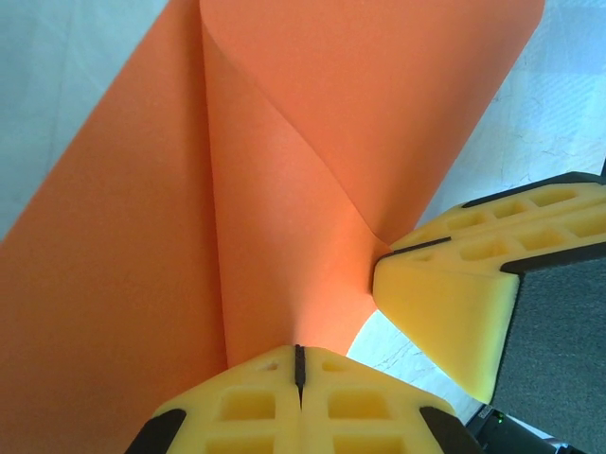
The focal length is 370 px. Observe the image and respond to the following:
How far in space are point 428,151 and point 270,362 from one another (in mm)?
79

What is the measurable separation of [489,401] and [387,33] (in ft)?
0.29

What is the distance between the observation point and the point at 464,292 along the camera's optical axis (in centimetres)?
8.4

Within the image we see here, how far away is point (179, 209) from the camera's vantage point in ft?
0.21

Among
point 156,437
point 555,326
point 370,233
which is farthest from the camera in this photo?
point 370,233

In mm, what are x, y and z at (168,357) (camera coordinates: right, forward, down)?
(-26, 73, 26)

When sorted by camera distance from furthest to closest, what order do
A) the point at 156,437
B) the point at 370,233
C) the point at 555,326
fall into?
the point at 370,233, the point at 555,326, the point at 156,437

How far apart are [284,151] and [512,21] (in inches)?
4.14

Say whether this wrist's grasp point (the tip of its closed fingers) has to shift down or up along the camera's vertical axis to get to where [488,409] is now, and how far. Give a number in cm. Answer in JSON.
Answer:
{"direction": "down", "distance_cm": 15.4}

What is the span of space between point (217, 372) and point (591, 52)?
251 mm

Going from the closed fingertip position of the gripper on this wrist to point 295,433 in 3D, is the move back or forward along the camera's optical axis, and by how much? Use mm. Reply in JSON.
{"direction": "back", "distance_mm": 36}

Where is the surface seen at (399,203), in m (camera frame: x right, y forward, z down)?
(0.031, 0.115, -0.008)

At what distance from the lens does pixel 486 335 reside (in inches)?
3.24

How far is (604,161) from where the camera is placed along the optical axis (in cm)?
37.0

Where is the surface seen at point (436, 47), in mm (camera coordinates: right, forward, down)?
(38, 100, -49)

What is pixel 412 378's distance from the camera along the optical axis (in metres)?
0.19

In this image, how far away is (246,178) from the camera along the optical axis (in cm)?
7.0

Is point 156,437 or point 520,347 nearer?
point 156,437

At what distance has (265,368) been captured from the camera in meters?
0.08

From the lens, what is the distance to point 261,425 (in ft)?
0.19

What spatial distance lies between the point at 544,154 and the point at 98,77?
235 millimetres

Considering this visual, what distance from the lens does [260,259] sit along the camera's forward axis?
0.260 feet

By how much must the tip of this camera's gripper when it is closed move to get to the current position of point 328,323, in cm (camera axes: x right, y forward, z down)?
(0.8, 1.3, -0.8)

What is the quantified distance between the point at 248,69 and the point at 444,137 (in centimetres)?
8.0

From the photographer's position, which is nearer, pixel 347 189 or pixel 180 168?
pixel 180 168

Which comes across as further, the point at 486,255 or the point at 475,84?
the point at 475,84

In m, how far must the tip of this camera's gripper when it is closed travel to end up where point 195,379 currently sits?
0.03
